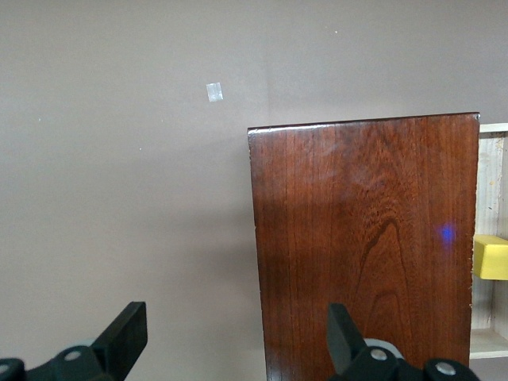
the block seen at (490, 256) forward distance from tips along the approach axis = 23.6 cm
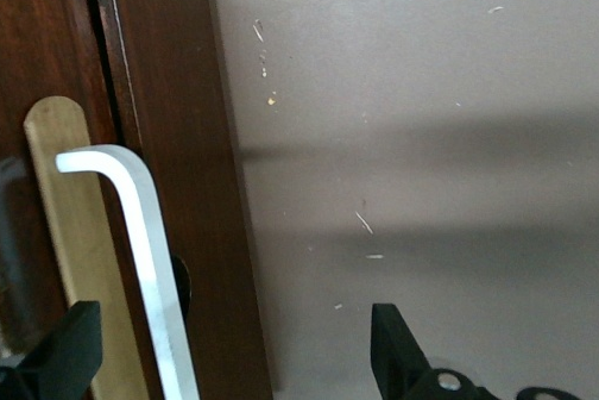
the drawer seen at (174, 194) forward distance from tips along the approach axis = 7.2 cm
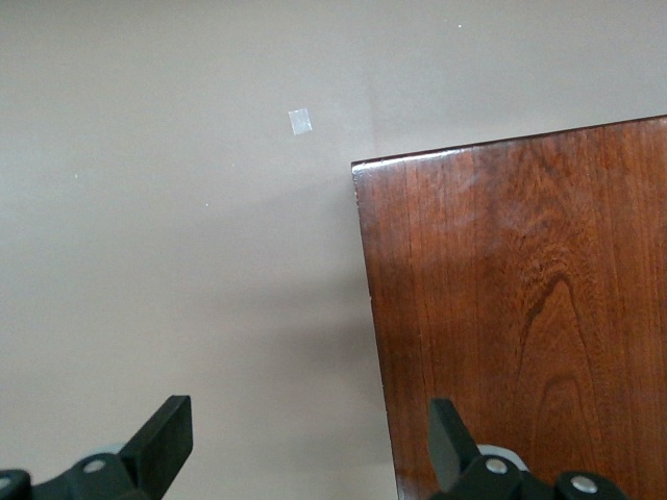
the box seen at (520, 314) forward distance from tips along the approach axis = 17.3 cm
